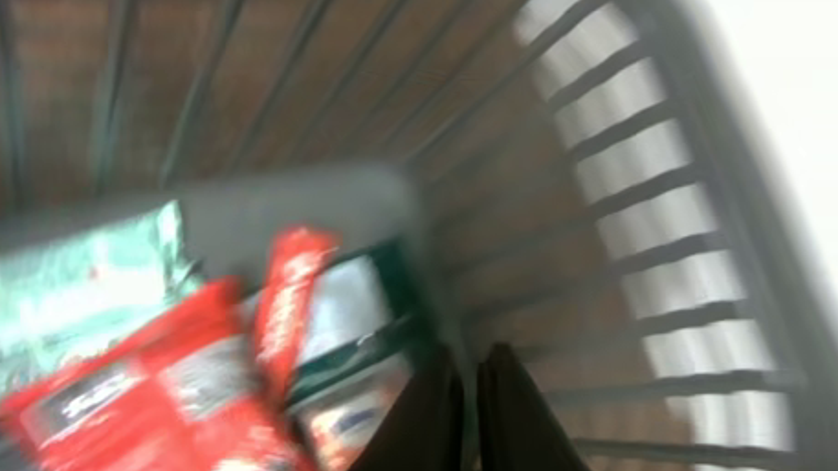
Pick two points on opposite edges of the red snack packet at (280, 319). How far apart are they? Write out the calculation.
Actual span ~ 9.4 cm
Opposite edges: (262, 374), (310, 230)
Span in the image = sqrt((310 - 262)**2 + (374 - 230)**2) = 152 px
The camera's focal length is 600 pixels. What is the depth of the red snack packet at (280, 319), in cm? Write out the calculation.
Distance from the camera = focal length * actual span / span in the image = 600 * 9.4 / 152 = 37.1 cm
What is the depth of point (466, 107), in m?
0.405
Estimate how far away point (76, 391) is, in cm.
29.0
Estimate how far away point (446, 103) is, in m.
0.401
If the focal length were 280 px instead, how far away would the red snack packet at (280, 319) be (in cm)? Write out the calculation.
Distance from the camera = focal length * actual span / span in the image = 280 * 9.4 / 152 = 17.3 cm
